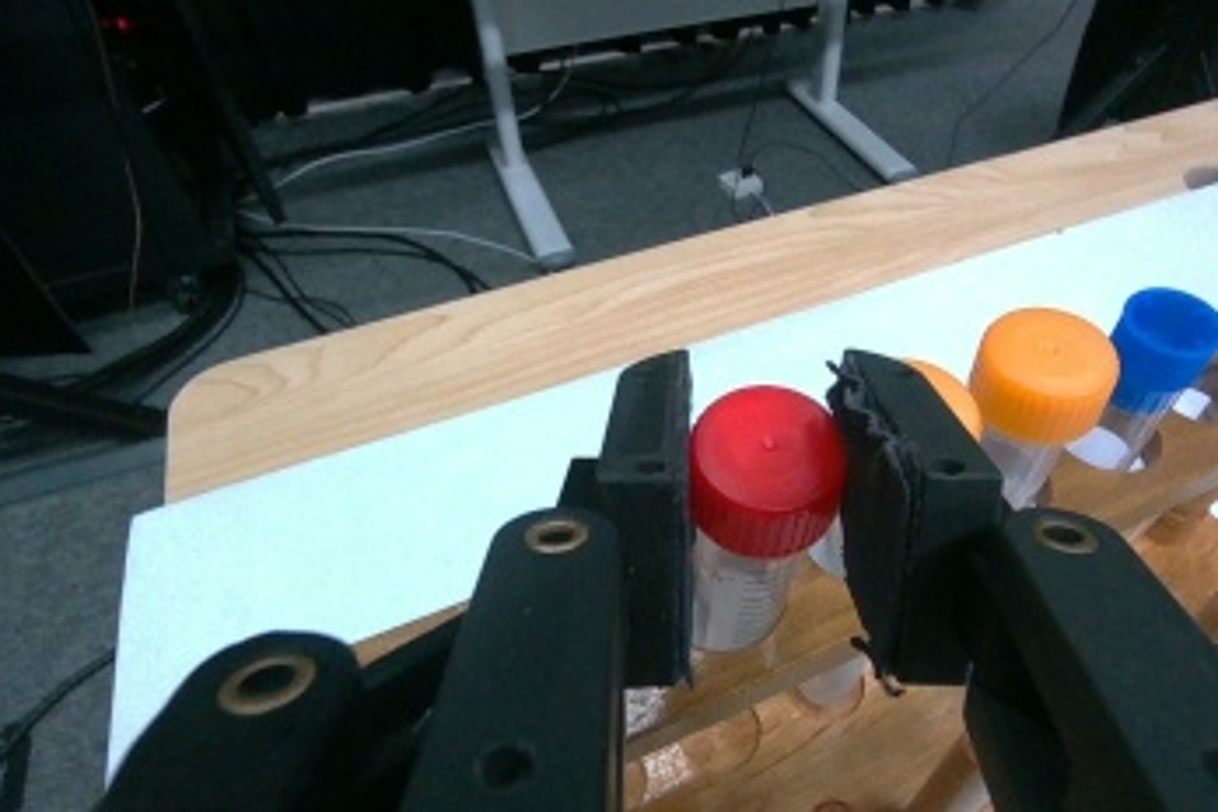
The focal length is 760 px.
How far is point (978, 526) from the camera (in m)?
0.074
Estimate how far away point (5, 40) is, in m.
0.940
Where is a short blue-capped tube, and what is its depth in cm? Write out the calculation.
Pixel: (1170, 334)
Edge pixels: (1075, 454), (1194, 298)
Size in pixels = sqrt((1194 - 1075)^2 + (454 - 298)^2) = 196 px
Actual size: about 3.7 cm
Distance from the camera = focal length * actual size / size in pixels = 760 * 3.7 / 196 = 14.3 cm
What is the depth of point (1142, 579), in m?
0.064
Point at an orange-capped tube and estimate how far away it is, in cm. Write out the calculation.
Pixel: (1044, 369)
Edge pixels: (979, 357), (1081, 437)
Size in pixels = sqrt((1081 - 979)^2 + (437 - 357)^2) = 130 px
Actual size: about 2.1 cm
Distance from the camera = focal length * actual size / size in pixels = 760 * 2.1 / 130 = 12.3 cm
